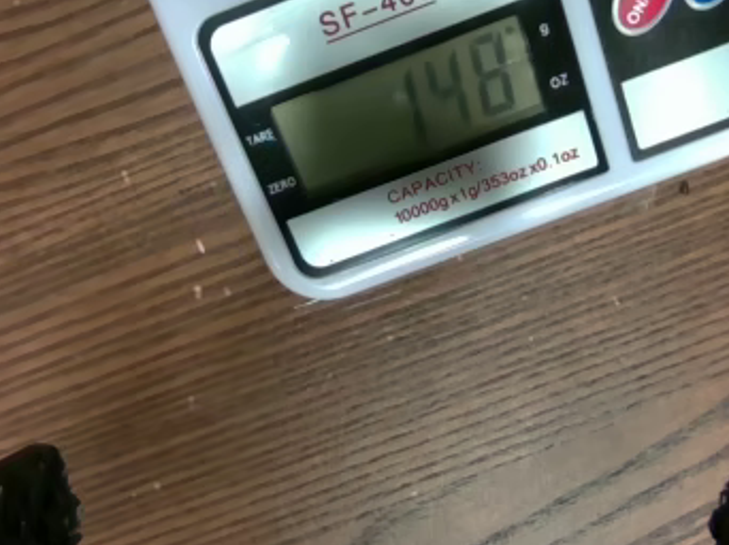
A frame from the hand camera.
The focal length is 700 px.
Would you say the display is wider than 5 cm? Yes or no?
No
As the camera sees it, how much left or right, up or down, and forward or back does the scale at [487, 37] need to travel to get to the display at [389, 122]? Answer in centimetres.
Left: 1.9 cm, down: 1.6 cm, forward: 0.4 cm
